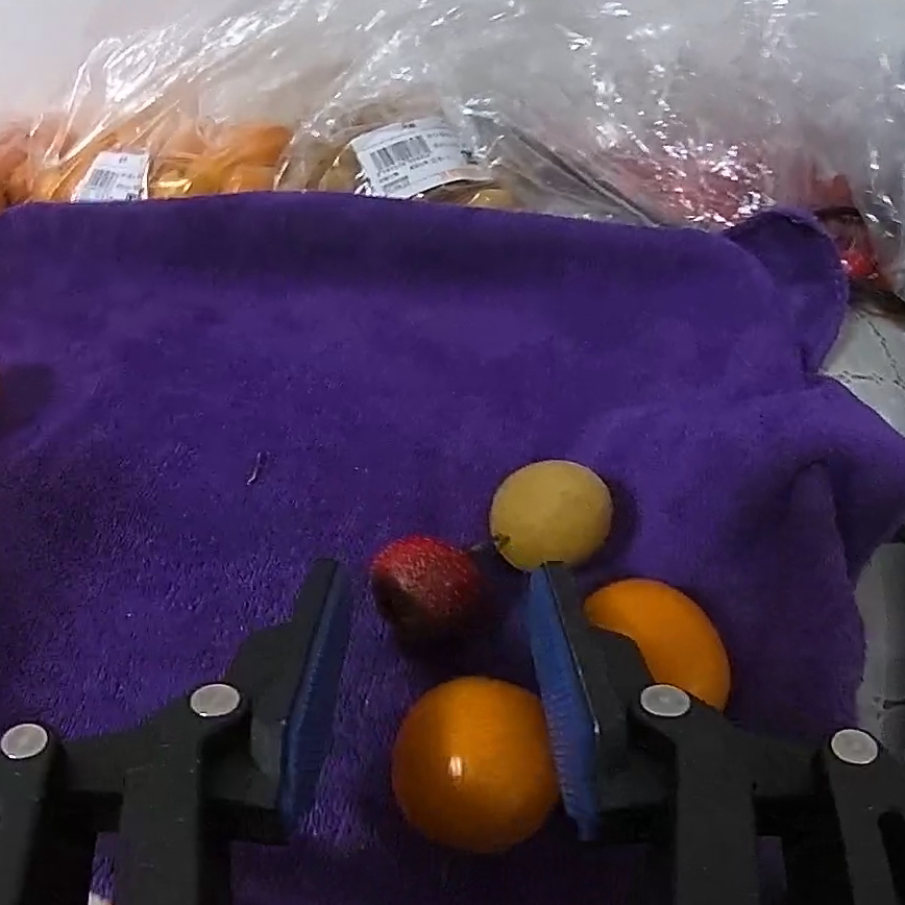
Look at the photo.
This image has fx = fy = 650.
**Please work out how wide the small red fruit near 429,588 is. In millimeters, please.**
23mm

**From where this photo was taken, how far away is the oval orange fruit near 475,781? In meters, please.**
0.092m

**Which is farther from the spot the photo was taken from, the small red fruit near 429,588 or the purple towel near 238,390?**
the purple towel

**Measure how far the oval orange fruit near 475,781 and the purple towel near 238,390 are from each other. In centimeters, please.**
14.4cm

